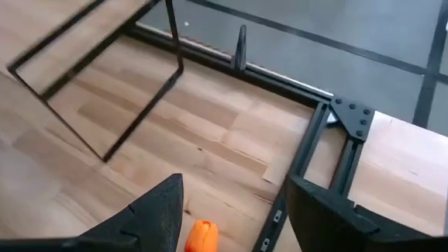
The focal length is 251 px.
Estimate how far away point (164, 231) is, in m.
0.08
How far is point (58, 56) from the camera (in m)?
0.24
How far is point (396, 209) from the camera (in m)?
0.31
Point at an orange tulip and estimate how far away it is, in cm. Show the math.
Position in the image: (201, 241)
Opposite edges: (186, 240), (216, 244)
Span in pixels = √((216 − 186)² + (244 − 240)²) = 30 px
Physical span ≈ 3.2 cm
Distance from the camera = focal length × physical span / span in pixels = 251 × 3.2 / 30 = 26.8 cm
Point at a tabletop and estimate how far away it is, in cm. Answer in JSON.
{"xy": [403, 171], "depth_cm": 33.2}
